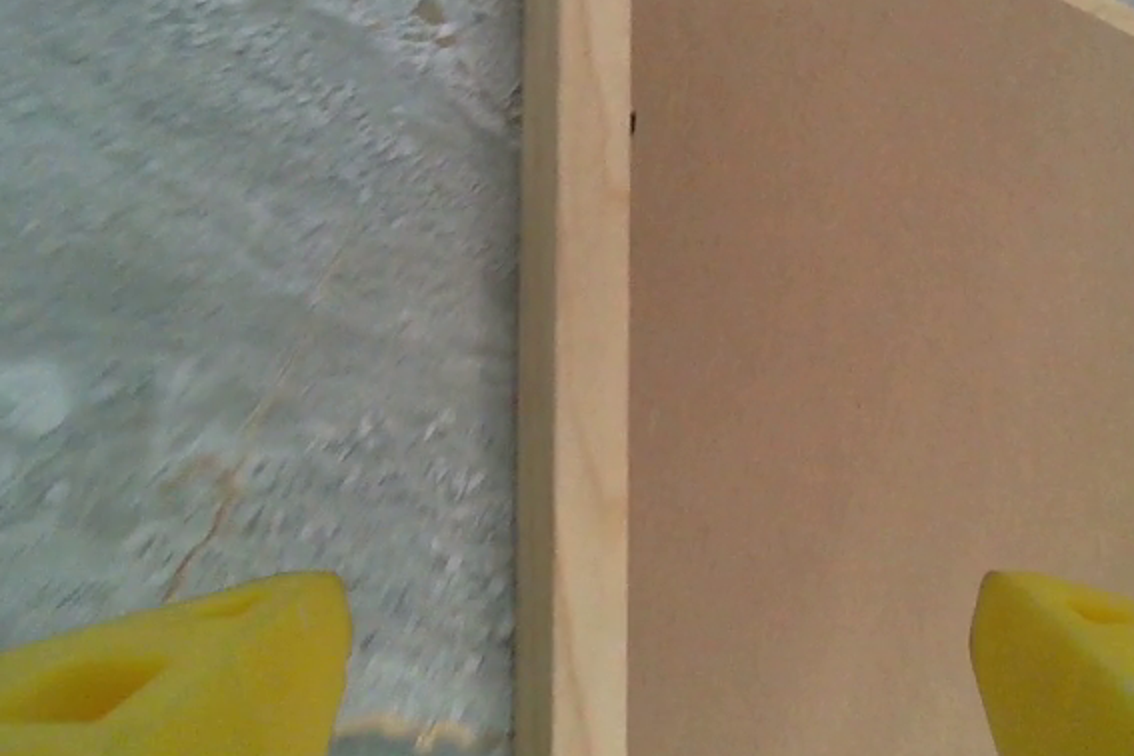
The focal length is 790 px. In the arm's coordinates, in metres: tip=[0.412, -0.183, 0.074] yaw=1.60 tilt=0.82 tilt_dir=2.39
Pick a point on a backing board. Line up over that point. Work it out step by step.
Backing board: at (941, 343)
Where the gripper would land: (470, 546)
Offset right in the picture: about 0.120 m
Offset up in the picture: about 0.041 m
Picture right, in the arm's axes = (cos(yaw), sin(yaw)) = (cos(1.60), sin(1.60)) = (-0.029, 1.000)
Picture up, in the arm's axes = (-sin(yaw), cos(yaw)) = (-1.000, -0.029)
Move = offset right * picture right + offset up * picture up = 0.120 * (-0.029, 1.000) + 0.041 * (-1.000, -0.029) = (-0.044, 0.119) m
Goal = tip + move = (0.412, -0.183) + (-0.044, 0.119) = (0.368, -0.064) m
Length of the move = sqrt((-0.044)^2 + 0.119^2) = 0.127 m
Lined up before moving (within 0.02 m)? 0.127 >= 0.02, so no
